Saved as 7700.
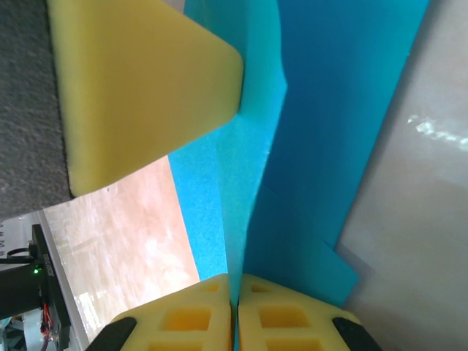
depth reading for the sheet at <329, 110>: 7 centimeters
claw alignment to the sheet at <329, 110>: right by 2 centimeters, then up by 6 centimeters
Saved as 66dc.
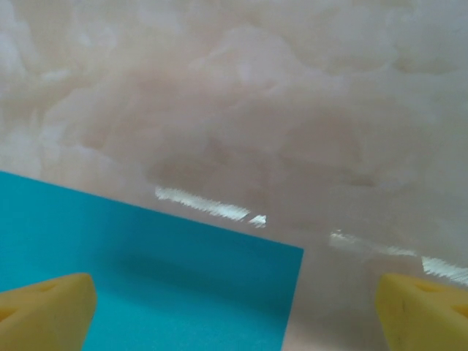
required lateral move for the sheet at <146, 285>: left
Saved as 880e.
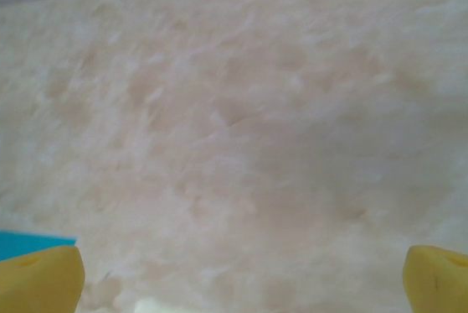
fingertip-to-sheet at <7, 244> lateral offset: left by 23 centimeters
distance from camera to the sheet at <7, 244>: 32 centimeters
